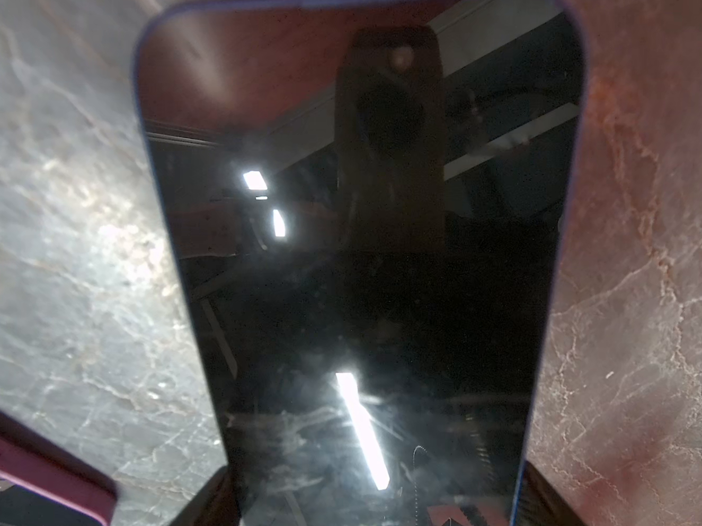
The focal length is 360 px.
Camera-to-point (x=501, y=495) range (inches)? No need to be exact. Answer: 3 inches
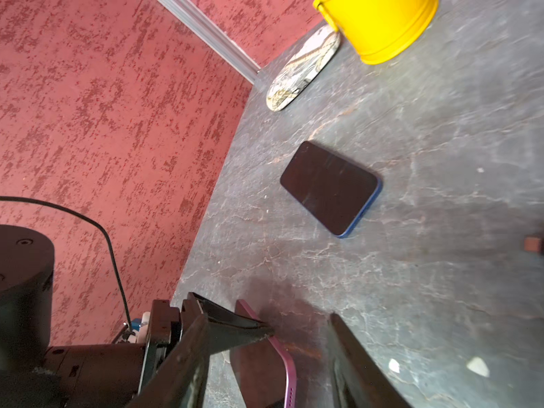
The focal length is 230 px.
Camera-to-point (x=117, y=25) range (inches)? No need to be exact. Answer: 19 inches
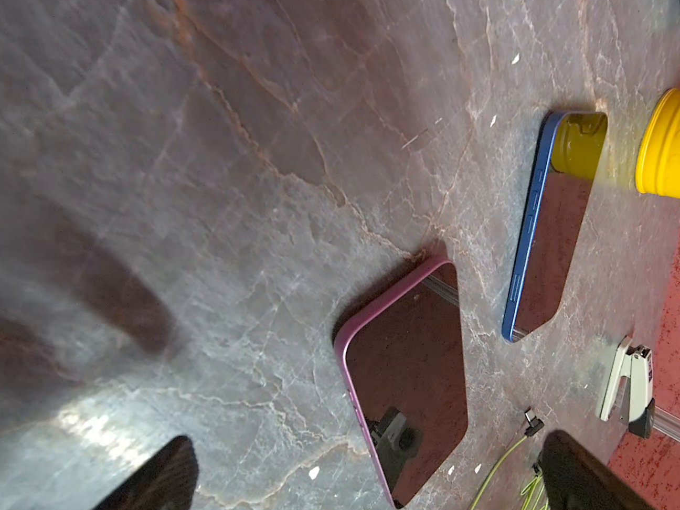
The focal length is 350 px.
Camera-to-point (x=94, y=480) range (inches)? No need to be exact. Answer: 4 inches
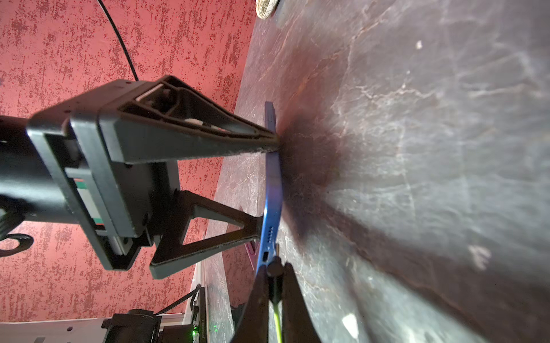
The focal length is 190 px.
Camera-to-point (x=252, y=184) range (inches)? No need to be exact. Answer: 10 inches
